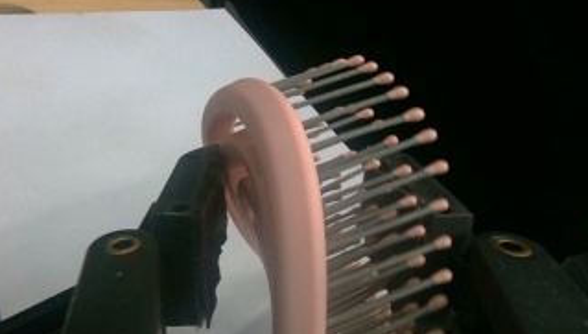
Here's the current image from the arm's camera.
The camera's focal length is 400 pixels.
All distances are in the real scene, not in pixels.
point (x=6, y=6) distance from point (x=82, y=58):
10 cm
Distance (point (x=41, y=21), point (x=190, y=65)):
14 cm
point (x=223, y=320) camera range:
26 cm
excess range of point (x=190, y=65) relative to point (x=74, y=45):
7 cm
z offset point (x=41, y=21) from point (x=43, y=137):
6 cm
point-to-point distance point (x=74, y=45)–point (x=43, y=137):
11 cm
